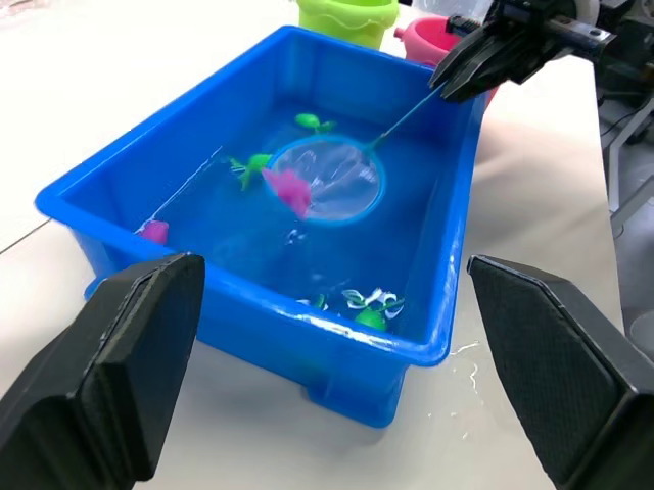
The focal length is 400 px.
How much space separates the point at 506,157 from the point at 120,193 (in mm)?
370

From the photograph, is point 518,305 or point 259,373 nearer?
point 518,305

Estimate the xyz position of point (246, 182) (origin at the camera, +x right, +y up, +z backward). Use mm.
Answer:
(-58, 46, -299)

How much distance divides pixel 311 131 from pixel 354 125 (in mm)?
42

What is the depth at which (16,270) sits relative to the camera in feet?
0.798

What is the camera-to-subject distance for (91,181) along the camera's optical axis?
0.644ft

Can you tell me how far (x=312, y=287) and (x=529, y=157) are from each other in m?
0.313

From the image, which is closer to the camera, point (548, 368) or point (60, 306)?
point (548, 368)

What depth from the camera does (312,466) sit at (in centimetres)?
19.0

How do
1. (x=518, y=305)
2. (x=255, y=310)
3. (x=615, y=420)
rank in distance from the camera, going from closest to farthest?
(x=615, y=420)
(x=518, y=305)
(x=255, y=310)

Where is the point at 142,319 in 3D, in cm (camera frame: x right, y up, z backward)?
(-2.9, -1.2, -6.4)

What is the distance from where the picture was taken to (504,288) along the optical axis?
0.279 ft

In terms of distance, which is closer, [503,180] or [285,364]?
[285,364]

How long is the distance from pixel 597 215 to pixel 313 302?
11.75 inches

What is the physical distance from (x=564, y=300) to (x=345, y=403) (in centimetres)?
16.0

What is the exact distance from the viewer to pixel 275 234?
0.897ft

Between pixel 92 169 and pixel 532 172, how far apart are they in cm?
39.3

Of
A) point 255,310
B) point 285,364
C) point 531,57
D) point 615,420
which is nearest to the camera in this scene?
point 615,420

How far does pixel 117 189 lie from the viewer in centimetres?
21.7

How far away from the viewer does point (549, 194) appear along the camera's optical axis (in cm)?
38.2

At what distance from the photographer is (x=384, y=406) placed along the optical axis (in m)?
0.204

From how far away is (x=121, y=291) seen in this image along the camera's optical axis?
0.228 feet

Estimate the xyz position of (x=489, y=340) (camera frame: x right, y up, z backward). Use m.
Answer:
(0.038, -0.022, -0.091)
